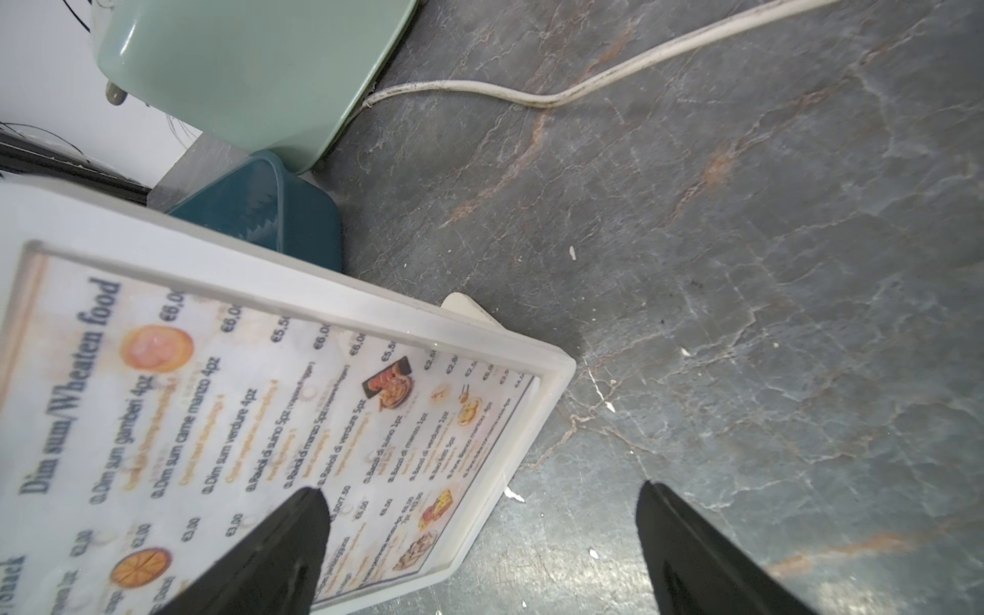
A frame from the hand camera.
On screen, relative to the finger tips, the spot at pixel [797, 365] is higher.
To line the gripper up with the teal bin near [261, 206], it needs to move 0.24 m left.
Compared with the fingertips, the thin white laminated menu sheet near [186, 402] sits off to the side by 0.09 m left.
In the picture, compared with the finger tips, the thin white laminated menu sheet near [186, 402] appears higher.
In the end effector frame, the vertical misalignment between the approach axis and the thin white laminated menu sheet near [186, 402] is 0.02 m up.
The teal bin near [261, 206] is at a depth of 0.37 m.
